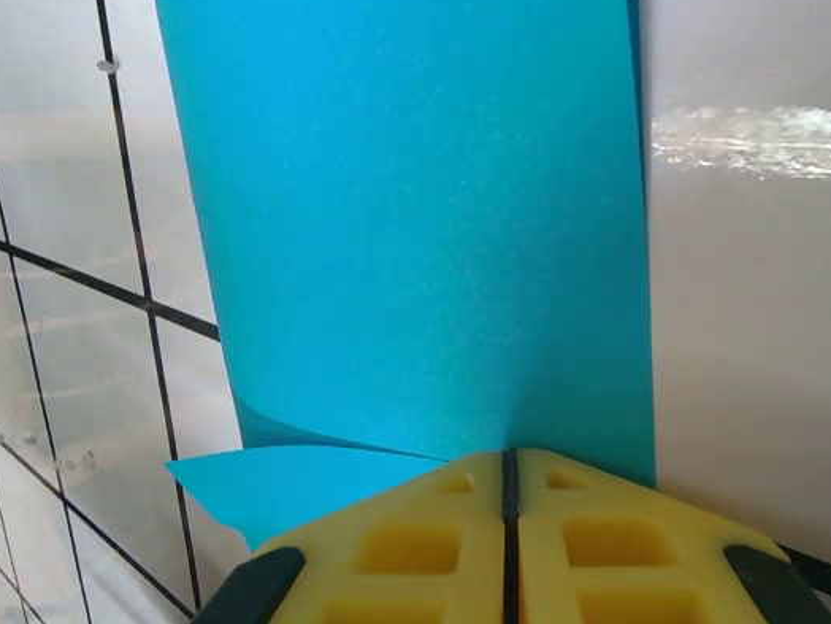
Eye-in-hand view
My camera shows the creased teal paper seen at 262,491; should I move up or down in this frame to point straight at it?
A) down
B) up
Answer: A
Moving forward 0.9 cm along where it's aimed, does the hand stay short of the teal paper sheet seen at 398,45?
A) Yes
B) No
Answer: A
sideways + vertical offset from gripper axis to the teal paper sheet seen at 398,45
A) left by 1.6 cm / down by 5.9 cm
B) left by 1.6 cm / up by 5.9 cm
Answer: B
how far till the fingertips are even with the creased teal paper seen at 262,491
A) 5.9 cm
B) 1.7 cm
C) 3.2 cm
D) 0.9 cm
Answer: C
